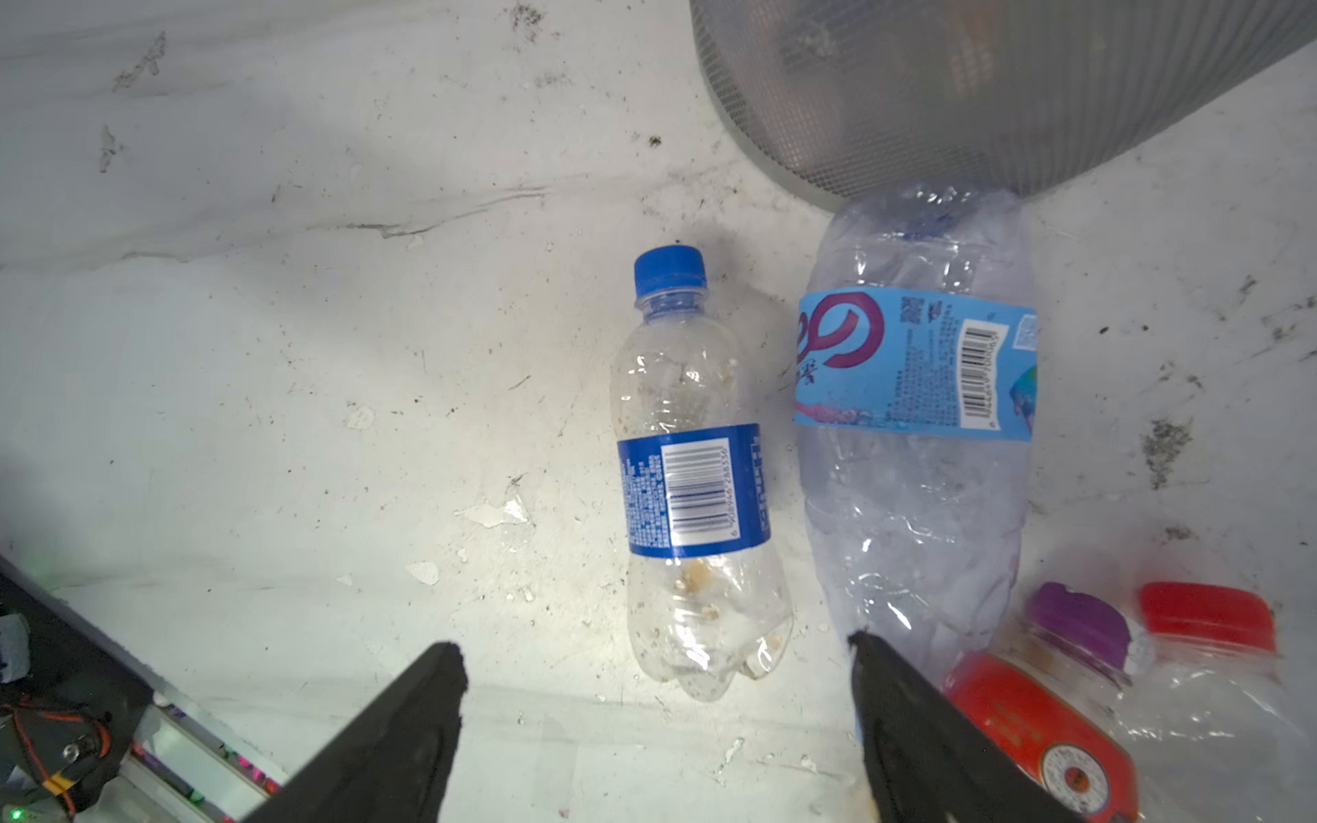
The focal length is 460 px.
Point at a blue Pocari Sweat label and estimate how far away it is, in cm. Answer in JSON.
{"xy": [692, 475], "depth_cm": 16.4}
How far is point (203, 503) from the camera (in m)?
0.26
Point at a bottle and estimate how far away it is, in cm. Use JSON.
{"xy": [710, 618], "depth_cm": 16.4}
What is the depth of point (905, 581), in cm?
16.6
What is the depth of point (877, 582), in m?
0.17
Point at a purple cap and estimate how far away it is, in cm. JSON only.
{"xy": [1067, 612], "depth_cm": 17.4}
